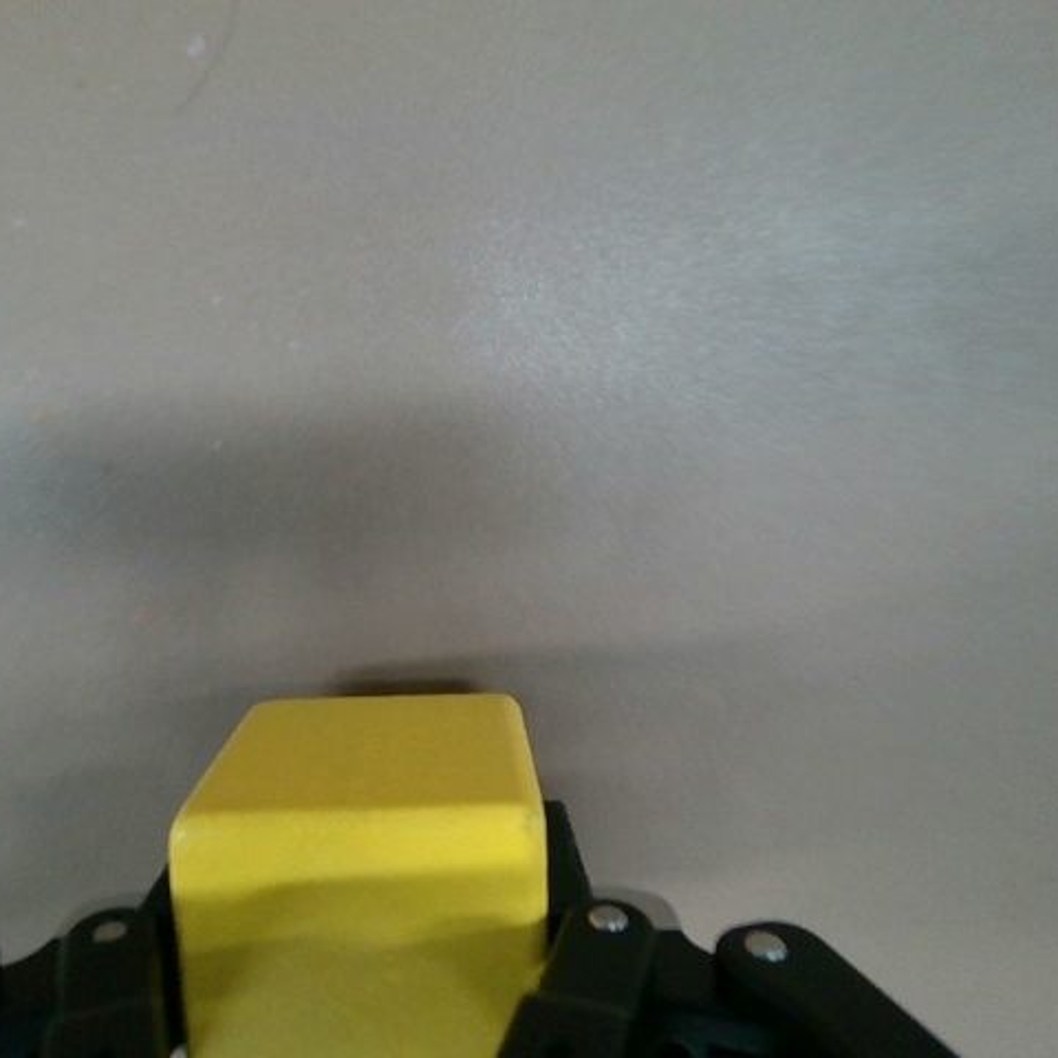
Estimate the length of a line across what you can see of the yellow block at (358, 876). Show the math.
Real size ≈ 5.1 cm
Edge pixels: (170, 876), (545, 876)
Apparent size = 545 − 170 = 375 px
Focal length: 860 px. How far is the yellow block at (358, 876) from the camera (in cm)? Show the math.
Distance from the camera = focal length × real size ÷ apparent size = 860 × 5.1 ÷ 375 = 11.7 cm
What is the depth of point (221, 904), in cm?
11.5
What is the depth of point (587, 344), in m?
0.169
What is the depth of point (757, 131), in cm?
16.3
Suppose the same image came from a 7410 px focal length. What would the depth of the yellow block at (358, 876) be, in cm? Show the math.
Distance from the camera = focal length × real size ÷ apparent size = 7410 × 5.1 ÷ 375 = 100.8 cm
